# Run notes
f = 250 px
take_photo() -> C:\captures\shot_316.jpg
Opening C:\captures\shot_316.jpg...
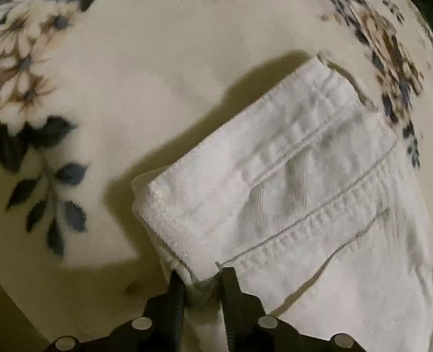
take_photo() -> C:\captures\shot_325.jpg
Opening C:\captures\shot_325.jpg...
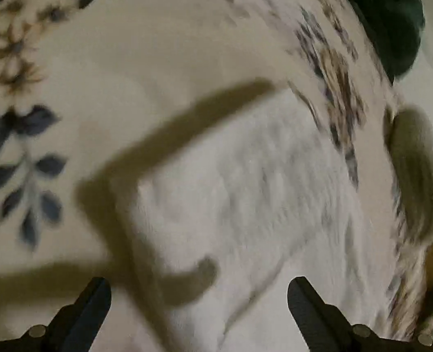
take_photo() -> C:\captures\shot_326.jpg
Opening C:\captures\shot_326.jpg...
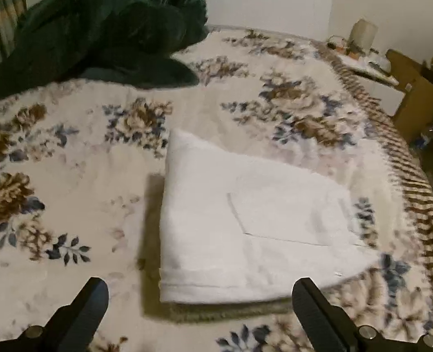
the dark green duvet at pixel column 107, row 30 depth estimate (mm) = 636
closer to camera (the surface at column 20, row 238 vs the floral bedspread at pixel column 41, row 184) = surface at column 20, row 238
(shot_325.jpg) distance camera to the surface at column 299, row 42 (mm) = 290
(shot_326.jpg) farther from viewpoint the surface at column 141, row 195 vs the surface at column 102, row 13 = surface at column 102, row 13
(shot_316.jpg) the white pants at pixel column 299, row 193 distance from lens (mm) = 139
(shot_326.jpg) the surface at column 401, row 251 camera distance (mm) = 407
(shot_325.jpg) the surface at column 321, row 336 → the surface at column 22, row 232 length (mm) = 133
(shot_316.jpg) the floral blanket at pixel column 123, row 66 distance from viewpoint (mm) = 132
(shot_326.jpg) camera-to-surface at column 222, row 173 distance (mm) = 353
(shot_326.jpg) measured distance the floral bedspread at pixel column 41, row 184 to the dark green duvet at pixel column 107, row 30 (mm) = 518
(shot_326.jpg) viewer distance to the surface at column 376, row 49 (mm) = 1367
